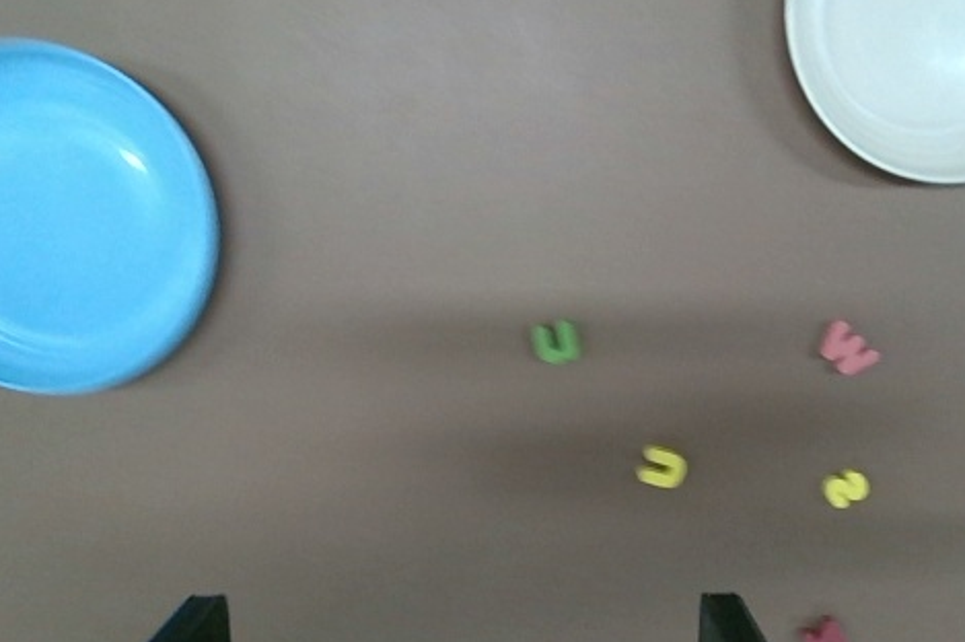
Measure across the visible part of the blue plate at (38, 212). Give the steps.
Actual size ≈ 20.2 cm
Opposite edges: (36, 42), (36, 391)
Apparent size = 391 − 42 = 349 px
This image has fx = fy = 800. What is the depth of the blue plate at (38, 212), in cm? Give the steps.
Distance from the camera = focal length × actual size / apparent size = 800 × 20.2 / 349 = 46.3 cm
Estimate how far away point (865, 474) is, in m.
0.512
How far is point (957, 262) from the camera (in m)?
0.489
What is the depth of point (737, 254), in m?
0.485
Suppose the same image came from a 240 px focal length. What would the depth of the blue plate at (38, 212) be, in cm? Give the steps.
Distance from the camera = focal length × actual size / apparent size = 240 × 20.2 / 349 = 13.9 cm
